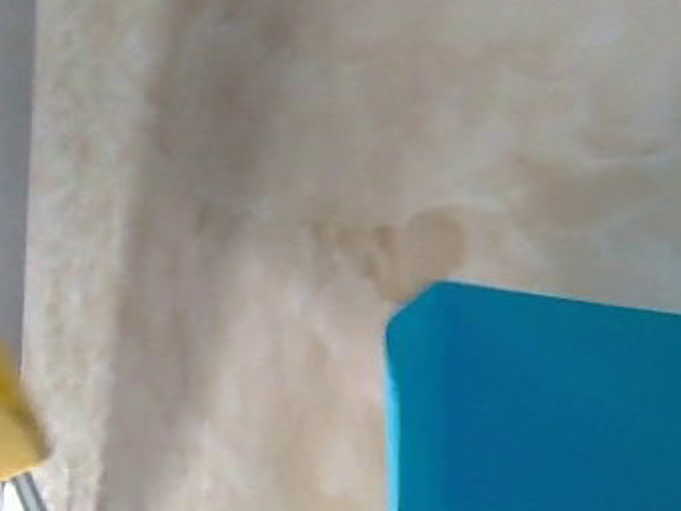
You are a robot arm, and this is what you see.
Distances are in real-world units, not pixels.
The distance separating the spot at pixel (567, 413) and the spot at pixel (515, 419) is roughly one centimetre.
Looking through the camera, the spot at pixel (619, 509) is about thirteen centimetres away.
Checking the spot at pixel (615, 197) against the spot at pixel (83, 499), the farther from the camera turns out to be the spot at pixel (83, 499).
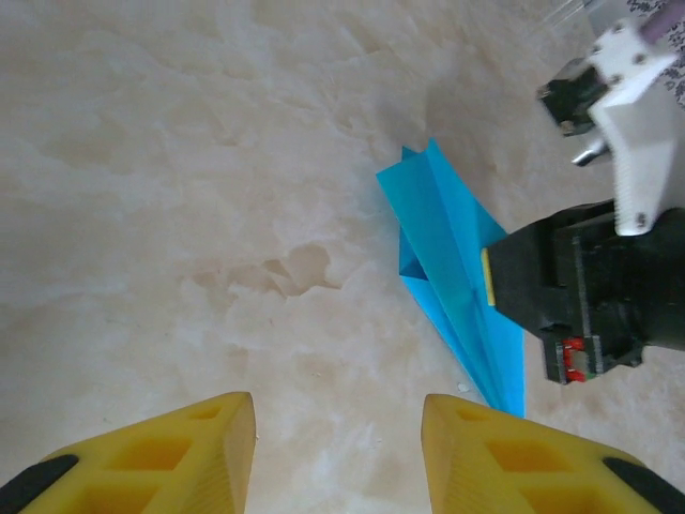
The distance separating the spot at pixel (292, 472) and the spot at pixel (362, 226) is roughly fourteen centimetres.
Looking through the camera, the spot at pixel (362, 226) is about twenty-six centimetres away.
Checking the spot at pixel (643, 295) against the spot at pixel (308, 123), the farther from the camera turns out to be the spot at pixel (308, 123).
